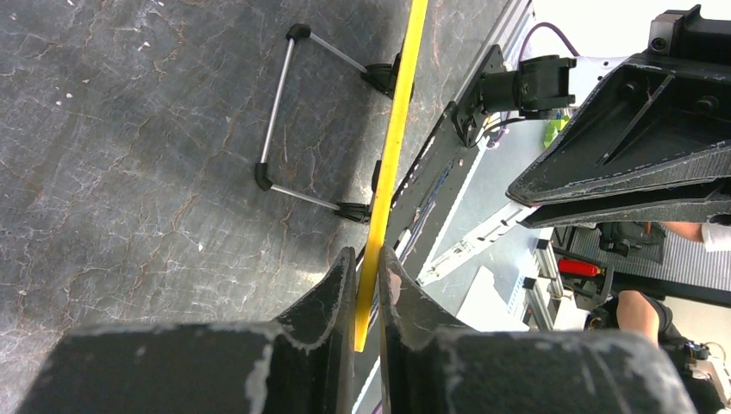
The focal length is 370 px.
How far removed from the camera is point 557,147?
169 mm

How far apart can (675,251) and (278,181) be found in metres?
4.46

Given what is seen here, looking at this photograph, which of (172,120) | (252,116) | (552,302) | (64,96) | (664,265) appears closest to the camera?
(64,96)

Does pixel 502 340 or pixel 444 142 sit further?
pixel 444 142

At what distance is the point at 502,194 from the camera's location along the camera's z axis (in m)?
0.74

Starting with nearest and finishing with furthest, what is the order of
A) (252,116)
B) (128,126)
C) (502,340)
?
(502,340), (128,126), (252,116)

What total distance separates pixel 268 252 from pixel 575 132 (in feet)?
0.89

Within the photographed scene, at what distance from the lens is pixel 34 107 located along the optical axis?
0.22 metres

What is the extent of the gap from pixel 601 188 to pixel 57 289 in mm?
309

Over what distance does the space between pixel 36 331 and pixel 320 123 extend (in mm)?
269

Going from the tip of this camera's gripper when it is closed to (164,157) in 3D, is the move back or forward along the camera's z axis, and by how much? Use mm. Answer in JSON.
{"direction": "forward", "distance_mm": 122}

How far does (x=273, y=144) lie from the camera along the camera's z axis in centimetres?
33.9

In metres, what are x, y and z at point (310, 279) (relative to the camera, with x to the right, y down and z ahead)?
(-0.063, 0.073, 0.387)

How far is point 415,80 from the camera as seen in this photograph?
490mm

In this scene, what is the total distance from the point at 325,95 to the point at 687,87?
295 mm

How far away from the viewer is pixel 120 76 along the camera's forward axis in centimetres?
24.6

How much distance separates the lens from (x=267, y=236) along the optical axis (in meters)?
0.34

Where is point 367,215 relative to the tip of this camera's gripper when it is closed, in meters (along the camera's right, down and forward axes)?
(-0.002, -0.010, 0.288)

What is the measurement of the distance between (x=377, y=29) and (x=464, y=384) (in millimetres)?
453

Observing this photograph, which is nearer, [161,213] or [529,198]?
[529,198]

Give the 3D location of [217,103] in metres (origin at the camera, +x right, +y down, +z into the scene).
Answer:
(-0.123, -0.083, 0.297)

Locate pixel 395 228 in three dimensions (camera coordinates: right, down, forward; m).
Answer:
(0.031, 0.026, 0.488)

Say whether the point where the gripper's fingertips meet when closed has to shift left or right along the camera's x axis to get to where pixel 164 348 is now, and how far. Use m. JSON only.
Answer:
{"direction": "left", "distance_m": 0.017}

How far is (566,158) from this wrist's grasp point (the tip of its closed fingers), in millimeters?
99

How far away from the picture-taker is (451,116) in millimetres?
563

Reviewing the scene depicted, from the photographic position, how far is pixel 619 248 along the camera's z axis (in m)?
3.73

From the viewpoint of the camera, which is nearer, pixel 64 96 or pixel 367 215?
pixel 64 96
